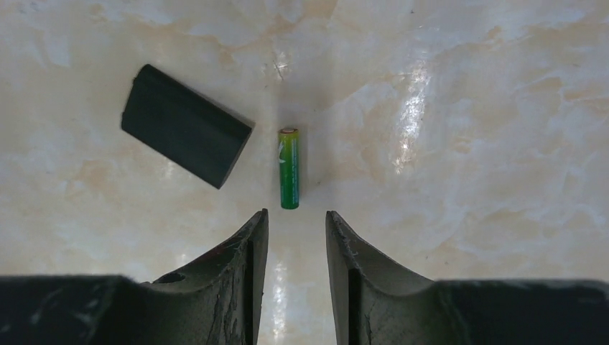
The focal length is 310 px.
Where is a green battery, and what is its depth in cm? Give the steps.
Position in the image: (288, 133)
Edge pixels: (288, 128), (289, 208)
Size in pixels = sqrt((289 - 288)^2 + (208 - 128)^2) = 80 px
True size ≈ 4.4 cm
Distance = focal length * true size / size in pixels = 310 * 4.4 / 80 = 17.1 cm
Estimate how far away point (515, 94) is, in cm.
14.6
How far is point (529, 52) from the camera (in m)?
0.139
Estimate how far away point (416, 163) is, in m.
0.163
